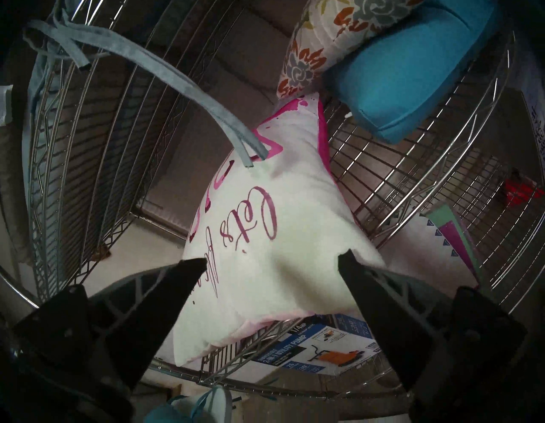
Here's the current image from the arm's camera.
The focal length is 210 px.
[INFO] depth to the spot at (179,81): 13.2 centimeters
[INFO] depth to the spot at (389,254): 55.0 centimeters
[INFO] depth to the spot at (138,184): 59.1 centimeters
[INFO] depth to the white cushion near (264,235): 18.4 centimeters
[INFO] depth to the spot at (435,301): 6.2 centimeters
